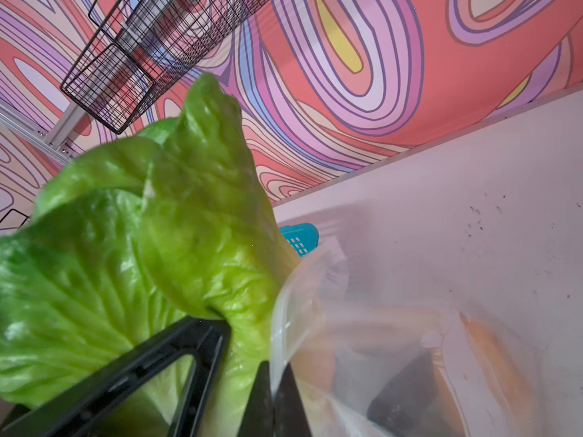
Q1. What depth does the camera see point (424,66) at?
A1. approximately 46.7 centimetres

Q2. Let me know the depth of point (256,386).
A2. approximately 7.7 centimetres

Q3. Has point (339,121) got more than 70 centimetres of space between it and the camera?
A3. no

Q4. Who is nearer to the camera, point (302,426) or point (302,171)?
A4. point (302,426)

